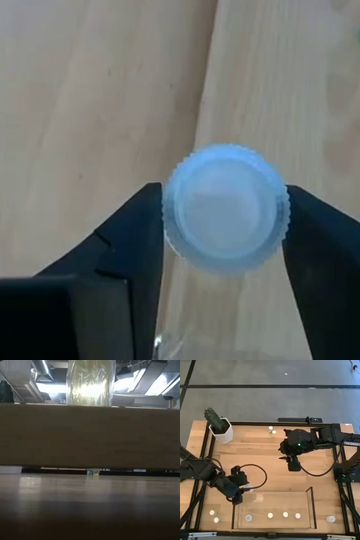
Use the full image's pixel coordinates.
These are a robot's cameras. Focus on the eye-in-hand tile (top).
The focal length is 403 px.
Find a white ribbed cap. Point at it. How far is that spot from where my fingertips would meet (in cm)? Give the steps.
Where the fingertips would meet: pixel (225, 210), depth ~ 11.0 cm
White ribbed cap: pixel (225, 208), depth ~ 9.8 cm
Forward = object depth - fingertip depth = 9.8 - 11.0 = -1.2 cm
Right of the fingertips ~ -0.1 cm
Down from the fingertips ~ -0.2 cm
Distance = sqrt(forward**2 + right**2 + down**2) = sqrt((-1.2)**2 + (-0.1)**2 + (-0.2)**2) = 1.2 cm
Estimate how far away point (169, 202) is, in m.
0.100
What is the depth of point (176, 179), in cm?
10.1
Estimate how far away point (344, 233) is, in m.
0.077
